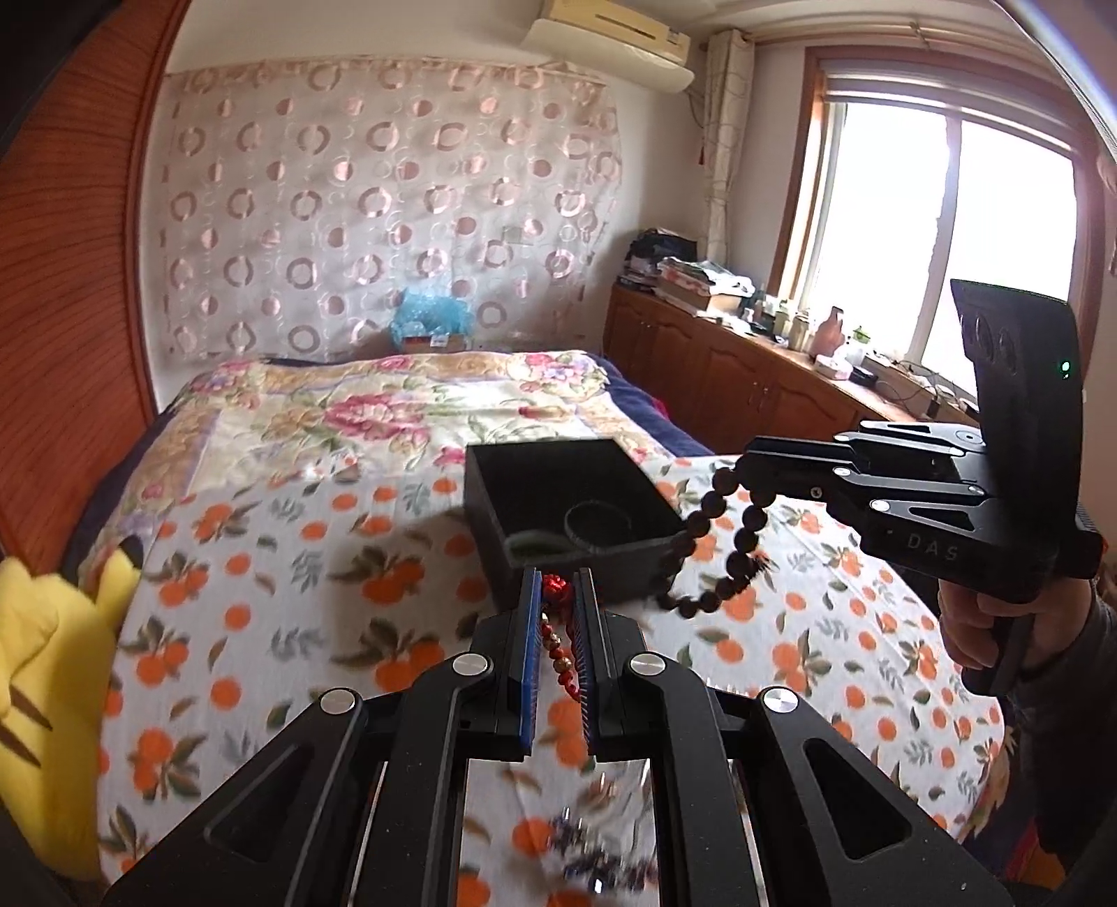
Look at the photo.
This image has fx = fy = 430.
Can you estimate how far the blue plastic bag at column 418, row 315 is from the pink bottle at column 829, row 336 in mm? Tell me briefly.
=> About 1791 mm apart.
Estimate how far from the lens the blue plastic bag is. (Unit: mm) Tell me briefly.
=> 1856 mm.
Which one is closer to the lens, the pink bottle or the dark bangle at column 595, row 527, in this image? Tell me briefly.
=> The dark bangle.
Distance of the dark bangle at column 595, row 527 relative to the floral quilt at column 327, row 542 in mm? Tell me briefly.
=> Around 205 mm, point to point.
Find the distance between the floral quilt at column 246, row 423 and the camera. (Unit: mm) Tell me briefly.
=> Estimated at 879 mm.
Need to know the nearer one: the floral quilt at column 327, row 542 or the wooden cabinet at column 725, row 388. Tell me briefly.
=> The floral quilt is closest.
